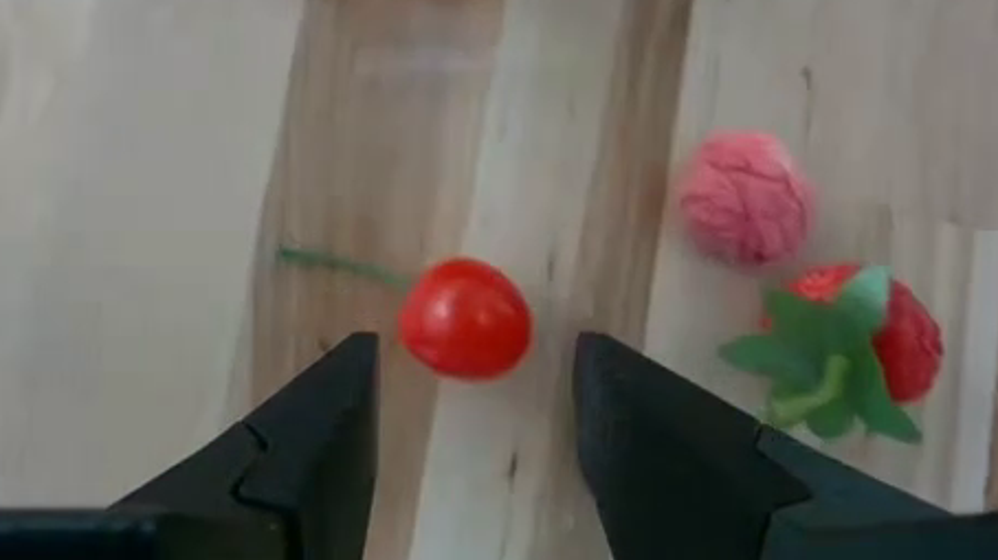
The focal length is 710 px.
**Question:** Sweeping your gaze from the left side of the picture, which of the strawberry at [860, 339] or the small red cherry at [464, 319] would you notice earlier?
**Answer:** The small red cherry

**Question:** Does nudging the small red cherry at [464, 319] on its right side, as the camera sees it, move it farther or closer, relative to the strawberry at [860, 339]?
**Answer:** Farther

